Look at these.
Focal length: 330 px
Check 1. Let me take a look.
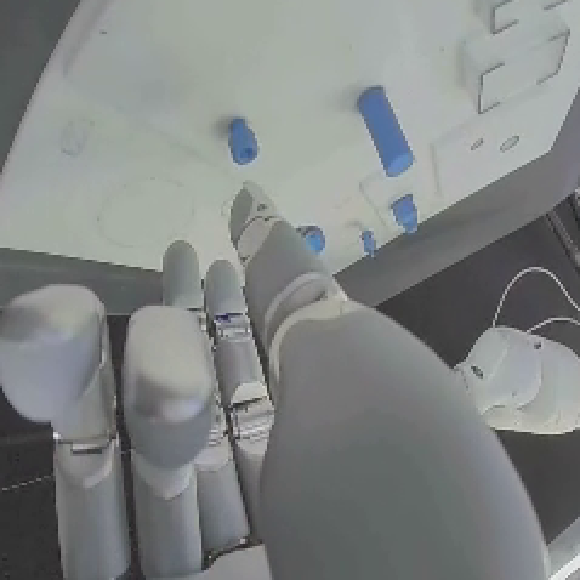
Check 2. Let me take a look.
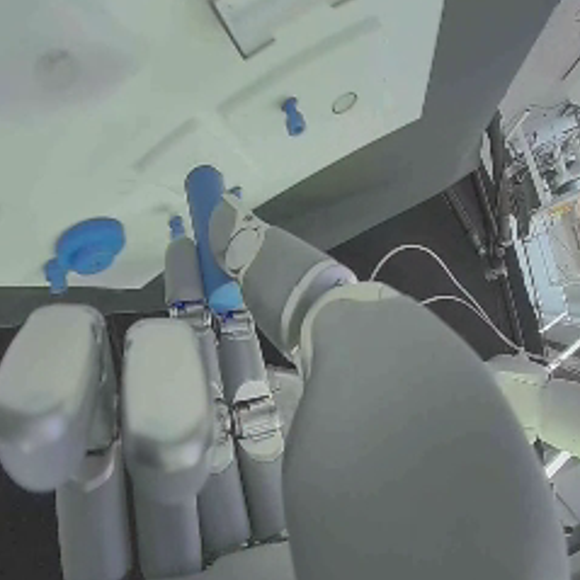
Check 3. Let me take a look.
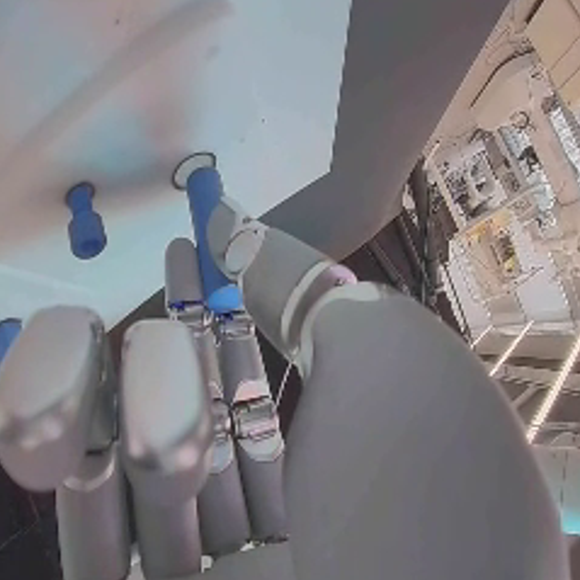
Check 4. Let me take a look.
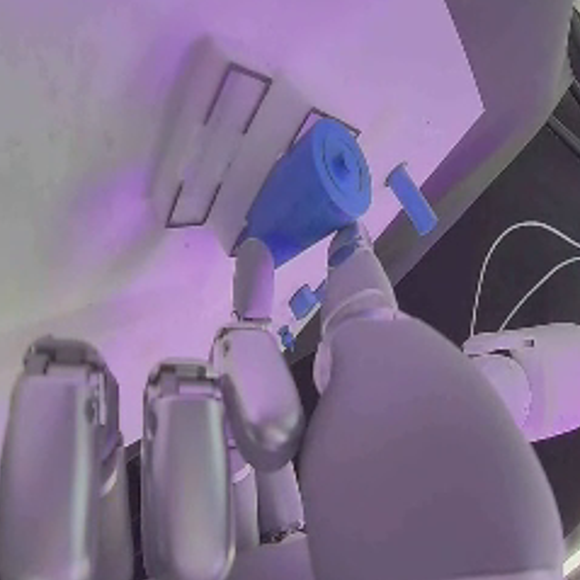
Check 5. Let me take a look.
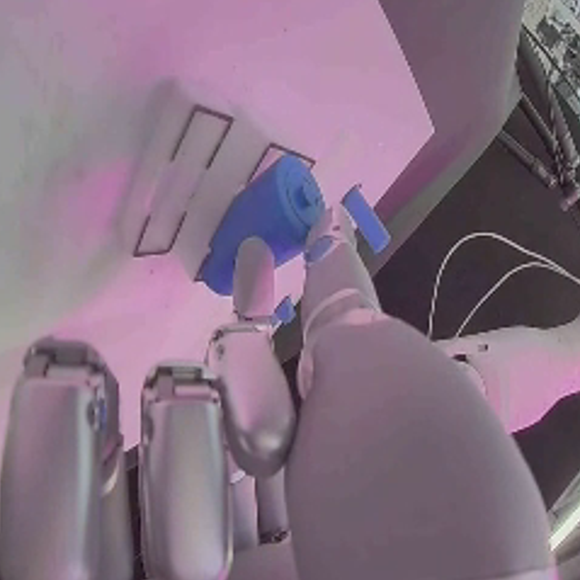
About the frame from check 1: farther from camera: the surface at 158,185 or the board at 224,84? the surface at 158,185
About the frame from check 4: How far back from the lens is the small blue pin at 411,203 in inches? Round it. 8 inches
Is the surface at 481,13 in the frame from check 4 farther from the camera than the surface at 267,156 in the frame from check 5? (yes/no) yes
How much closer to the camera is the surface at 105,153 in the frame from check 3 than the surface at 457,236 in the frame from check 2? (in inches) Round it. 24 inches
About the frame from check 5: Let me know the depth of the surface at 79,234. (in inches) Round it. 4 inches
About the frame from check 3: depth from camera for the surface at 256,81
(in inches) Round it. 5 inches
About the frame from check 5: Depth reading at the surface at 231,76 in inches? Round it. 4 inches
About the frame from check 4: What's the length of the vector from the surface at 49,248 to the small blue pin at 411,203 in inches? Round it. 8 inches
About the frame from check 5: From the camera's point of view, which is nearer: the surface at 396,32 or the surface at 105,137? the surface at 105,137
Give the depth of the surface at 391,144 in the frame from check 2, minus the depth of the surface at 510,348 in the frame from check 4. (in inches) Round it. 2 inches
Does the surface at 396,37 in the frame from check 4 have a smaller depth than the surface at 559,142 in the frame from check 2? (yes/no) yes
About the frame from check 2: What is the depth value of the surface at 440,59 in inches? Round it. 9 inches
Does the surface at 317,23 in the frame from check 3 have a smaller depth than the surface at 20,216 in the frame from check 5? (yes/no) no
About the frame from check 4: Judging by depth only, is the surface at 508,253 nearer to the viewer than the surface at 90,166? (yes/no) no
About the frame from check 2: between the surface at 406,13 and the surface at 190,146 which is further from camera the surface at 190,146
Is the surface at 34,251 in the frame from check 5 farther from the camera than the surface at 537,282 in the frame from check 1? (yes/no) no
